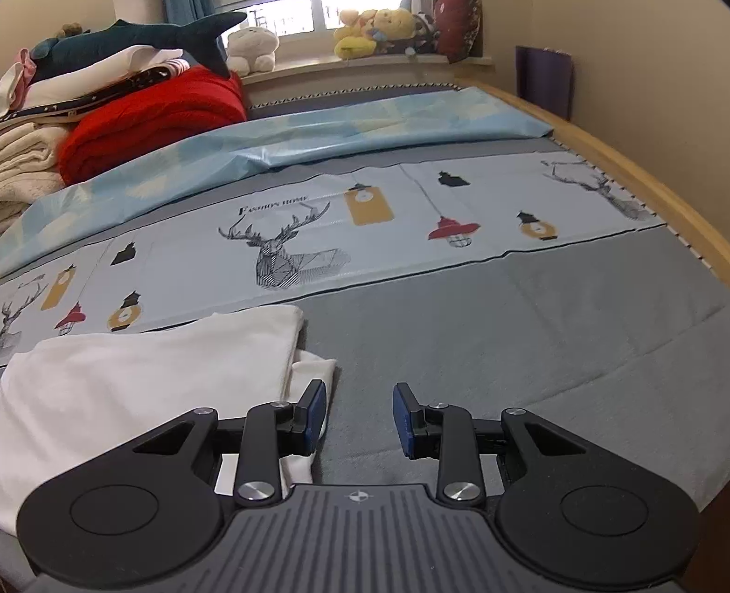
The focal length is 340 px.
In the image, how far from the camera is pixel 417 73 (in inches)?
48.49

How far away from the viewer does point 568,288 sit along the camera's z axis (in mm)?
382

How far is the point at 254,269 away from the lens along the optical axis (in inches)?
18.21

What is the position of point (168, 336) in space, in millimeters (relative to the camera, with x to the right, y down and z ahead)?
(-230, 45, 364)

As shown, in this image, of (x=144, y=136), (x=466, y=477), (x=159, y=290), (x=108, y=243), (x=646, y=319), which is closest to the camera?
(x=466, y=477)

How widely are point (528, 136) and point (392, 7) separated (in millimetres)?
1004

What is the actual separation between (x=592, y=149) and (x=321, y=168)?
620 millimetres

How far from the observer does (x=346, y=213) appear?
0.544 m

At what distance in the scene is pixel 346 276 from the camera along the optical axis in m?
0.432

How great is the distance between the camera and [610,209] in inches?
20.12

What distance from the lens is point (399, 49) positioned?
48.14 inches

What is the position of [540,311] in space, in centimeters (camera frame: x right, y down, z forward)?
(19.7, 1.5, 36.0)

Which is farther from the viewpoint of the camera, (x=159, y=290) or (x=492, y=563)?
(x=159, y=290)

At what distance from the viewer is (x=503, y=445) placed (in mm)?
81

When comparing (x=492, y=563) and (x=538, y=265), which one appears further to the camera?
(x=538, y=265)

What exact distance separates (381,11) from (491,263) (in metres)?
1.349

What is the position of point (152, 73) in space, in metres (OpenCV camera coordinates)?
(-0.608, -0.654, 0.722)

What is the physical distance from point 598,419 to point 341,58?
144.2 centimetres

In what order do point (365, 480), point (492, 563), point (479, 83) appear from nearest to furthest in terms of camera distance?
point (492, 563), point (365, 480), point (479, 83)

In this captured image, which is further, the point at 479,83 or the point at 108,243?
the point at 479,83

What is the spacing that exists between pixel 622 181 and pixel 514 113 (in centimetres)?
37.4

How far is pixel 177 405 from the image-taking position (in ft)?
0.966

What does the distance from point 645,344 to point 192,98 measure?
1.039 metres
